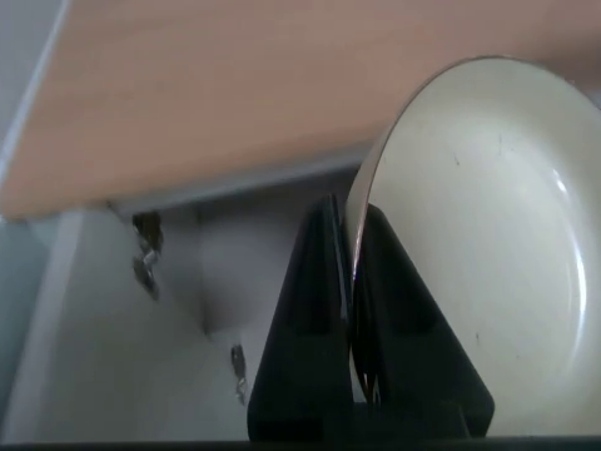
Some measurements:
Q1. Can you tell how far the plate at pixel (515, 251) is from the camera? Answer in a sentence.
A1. Looking through the camera, the plate at pixel (515, 251) is about 16.3 cm away.

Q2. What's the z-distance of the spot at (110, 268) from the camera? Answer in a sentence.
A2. The estimated depth of the spot at (110, 268) from the camera is 34.6 cm.

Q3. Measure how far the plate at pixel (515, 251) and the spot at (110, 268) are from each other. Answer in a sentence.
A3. The distance separating the plate at pixel (515, 251) and the spot at (110, 268) is roughly 30.8 cm.

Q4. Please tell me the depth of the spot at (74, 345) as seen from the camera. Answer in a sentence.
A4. Along the camera's viewing axis, the spot at (74, 345) is 27.7 cm out.

